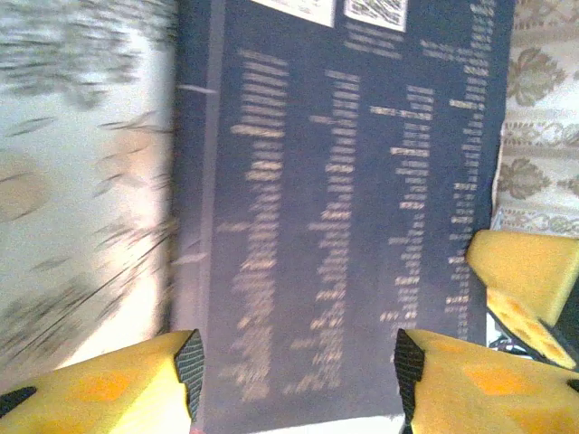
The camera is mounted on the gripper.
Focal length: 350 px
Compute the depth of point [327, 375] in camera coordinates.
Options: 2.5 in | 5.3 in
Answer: 5.3 in
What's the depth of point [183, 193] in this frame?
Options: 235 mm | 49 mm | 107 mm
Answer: 107 mm
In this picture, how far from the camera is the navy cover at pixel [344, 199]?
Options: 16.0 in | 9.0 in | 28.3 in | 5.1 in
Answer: 5.1 in
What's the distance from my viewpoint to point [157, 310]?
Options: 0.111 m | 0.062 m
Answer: 0.111 m
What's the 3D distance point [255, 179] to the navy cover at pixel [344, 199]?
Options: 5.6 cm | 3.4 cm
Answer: 3.4 cm
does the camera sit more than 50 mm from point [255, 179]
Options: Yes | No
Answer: Yes
